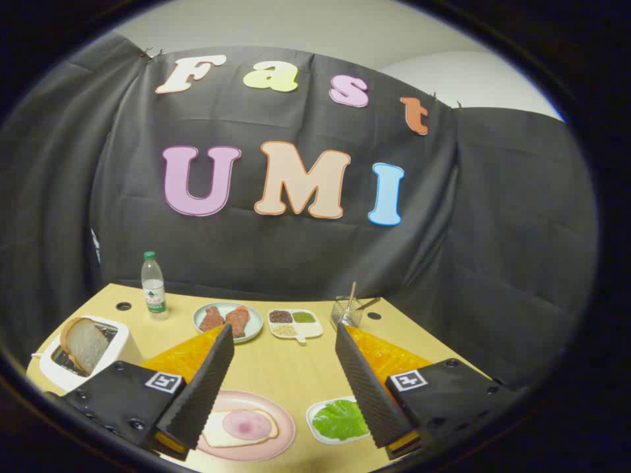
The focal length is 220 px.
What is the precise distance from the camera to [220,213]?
76.9cm

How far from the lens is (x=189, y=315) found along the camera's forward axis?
0.531 meters

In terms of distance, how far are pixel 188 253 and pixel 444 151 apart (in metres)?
1.465

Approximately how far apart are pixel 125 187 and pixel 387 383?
3.356ft

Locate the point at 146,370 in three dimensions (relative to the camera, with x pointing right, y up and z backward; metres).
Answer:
(-0.071, -0.067, -0.052)

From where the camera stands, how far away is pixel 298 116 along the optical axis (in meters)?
0.784

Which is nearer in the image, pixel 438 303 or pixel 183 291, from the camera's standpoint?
pixel 183 291

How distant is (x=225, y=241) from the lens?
79.0 centimetres

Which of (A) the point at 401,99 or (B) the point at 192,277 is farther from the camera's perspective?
(A) the point at 401,99

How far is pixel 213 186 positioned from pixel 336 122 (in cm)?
62.1

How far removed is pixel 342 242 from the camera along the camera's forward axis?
0.935 m

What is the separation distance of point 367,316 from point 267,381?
46.9 cm

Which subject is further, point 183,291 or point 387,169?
point 387,169

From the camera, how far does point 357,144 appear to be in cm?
88.7

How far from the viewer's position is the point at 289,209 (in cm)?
84.4

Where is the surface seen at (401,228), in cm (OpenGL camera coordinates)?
(42.0, 4.8, -98.7)

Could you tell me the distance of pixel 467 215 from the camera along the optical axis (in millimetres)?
945

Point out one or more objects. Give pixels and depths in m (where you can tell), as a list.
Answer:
- plastic water bottle (153, 289)
- pink plate (258, 447)
- white toaster (117, 345)
- table (284, 368): 0.401 m
- small white tray (317, 412)
- bread slice (222, 437)
